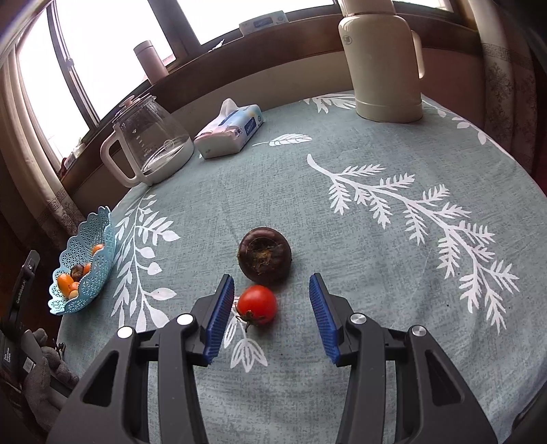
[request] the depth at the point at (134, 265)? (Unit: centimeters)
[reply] approximately 24.1 cm
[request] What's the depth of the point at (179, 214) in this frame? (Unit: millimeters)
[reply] approximately 274 mm
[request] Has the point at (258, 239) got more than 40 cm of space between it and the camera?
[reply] no
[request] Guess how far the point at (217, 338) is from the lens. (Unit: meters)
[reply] approximately 0.079 m
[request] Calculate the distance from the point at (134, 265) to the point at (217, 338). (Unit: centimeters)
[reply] approximately 23.1 cm
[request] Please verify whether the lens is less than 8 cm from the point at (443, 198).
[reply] no
